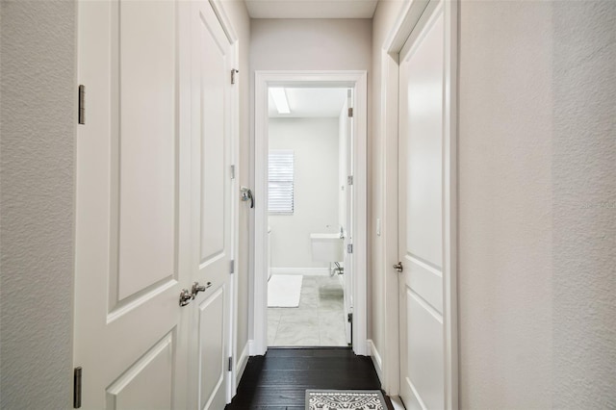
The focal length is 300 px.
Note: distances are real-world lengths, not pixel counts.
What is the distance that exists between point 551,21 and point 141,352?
135cm

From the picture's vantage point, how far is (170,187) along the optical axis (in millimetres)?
1109

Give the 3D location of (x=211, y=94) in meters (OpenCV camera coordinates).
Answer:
(-0.49, -0.55, 1.53)

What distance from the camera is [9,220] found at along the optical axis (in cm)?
50

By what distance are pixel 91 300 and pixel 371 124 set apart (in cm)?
211

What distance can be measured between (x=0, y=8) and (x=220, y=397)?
6.16ft

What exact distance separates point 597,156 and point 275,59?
230cm

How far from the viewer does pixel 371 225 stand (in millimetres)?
2385

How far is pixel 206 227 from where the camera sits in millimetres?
1476

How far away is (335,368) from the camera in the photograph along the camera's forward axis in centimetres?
223

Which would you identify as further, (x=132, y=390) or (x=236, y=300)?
(x=236, y=300)

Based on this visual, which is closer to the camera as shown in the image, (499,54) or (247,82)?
(499,54)

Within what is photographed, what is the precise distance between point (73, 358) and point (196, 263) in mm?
708

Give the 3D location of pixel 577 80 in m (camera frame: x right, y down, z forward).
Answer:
(0.52, -0.24, 0.58)

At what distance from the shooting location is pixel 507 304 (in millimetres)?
812

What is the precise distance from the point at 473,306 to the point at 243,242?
158cm

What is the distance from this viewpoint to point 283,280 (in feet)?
15.8

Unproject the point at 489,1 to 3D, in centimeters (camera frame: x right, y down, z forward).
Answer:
(52, -58, 87)

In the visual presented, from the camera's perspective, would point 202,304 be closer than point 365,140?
Yes

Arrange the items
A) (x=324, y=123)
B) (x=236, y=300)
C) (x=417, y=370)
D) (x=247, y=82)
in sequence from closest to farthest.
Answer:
(x=417, y=370) → (x=236, y=300) → (x=247, y=82) → (x=324, y=123)

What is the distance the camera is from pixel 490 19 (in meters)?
0.87

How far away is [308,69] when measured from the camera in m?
2.41

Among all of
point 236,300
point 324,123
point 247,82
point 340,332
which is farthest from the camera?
point 324,123
